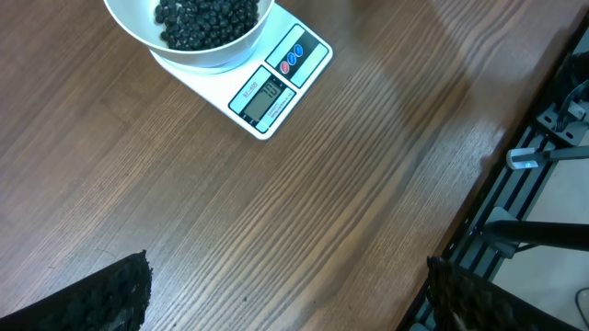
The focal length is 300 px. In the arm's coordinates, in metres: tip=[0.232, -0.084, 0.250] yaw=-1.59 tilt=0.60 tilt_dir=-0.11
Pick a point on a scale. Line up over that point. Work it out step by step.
Scale: at (256, 86)
Spot straight below the gripper: (279, 226)
Offset right in the picture ≈ -0.031 m
Offset up in the picture ≈ 0.164 m
Picture right, in the arm's axes = (cos(yaw), sin(yaw)) = (cos(-1.59), sin(-1.59)) = (-0.019, -1.000)
Picture up, in the arm's axes = (-sin(yaw), cos(yaw)) = (1.000, -0.019)
Move = offset right * picture right + offset up * picture up = -0.031 * (-0.019, -1.000) + 0.164 * (1.000, -0.019) = (0.165, 0.028) m
Goal = tip + move = (0.232, -0.084) + (0.165, 0.028) = (0.397, -0.056) m
Distance to move = sqrt(0.165^2 + 0.028^2) = 0.167 m
Lined up to begin with (within 0.02 m)? 0.167 >= 0.02, so no
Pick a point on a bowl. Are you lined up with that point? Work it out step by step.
Bowl: at (133, 15)
Spot straight below the gripper: (279, 226)
Offset right in the picture ≈ -0.154 m
Offset up in the picture ≈ 0.214 m
Picture right, in the arm's axes = (cos(yaw), sin(yaw)) = (cos(-1.59), sin(-1.59)) = (-0.019, -1.000)
Picture up, in the arm's axes = (-sin(yaw), cos(yaw)) = (1.000, -0.019)
Move = offset right * picture right + offset up * picture up = -0.154 * (-0.019, -1.000) + 0.214 * (1.000, -0.019) = (0.217, 0.150) m
Goal = tip + move = (0.232, -0.084) + (0.217, 0.150) = (0.449, 0.066) m
Distance to move = sqrt(0.217^2 + 0.150^2) = 0.264 m
Lined up (within 0.02 m)? 0.264 >= 0.02, so no
